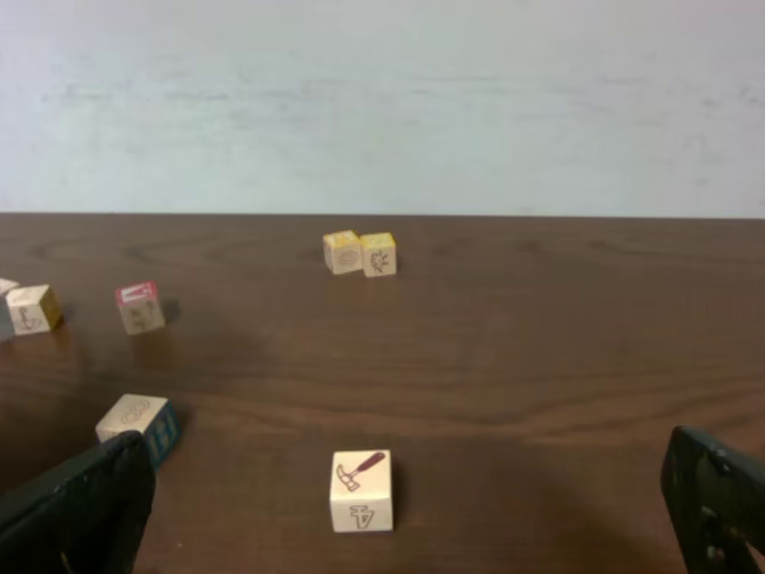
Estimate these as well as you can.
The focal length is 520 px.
In this image, the small whitish printed cube at (343, 249) sits on the gripper's left.
The hammer is located 18.1 centimetres from the end effector's fingertips.
With respect to the fingers, the whitish block at (35, 310) is located on the left.
